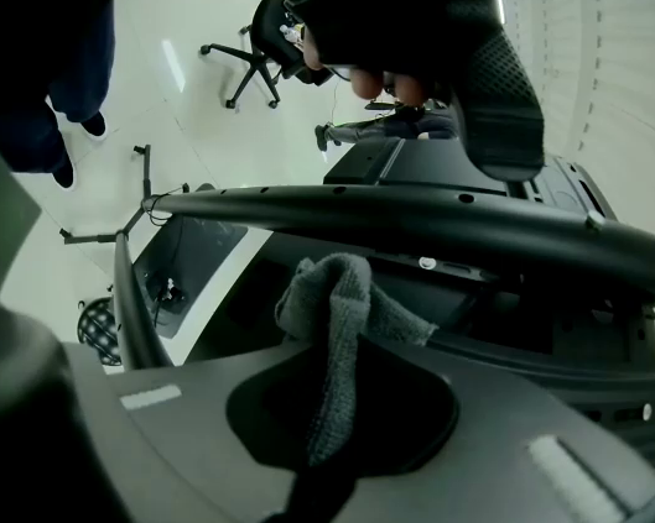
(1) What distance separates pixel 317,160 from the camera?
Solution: 1.847 meters
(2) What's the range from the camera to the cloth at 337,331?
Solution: 0.097 meters
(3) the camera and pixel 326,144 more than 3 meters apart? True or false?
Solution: False
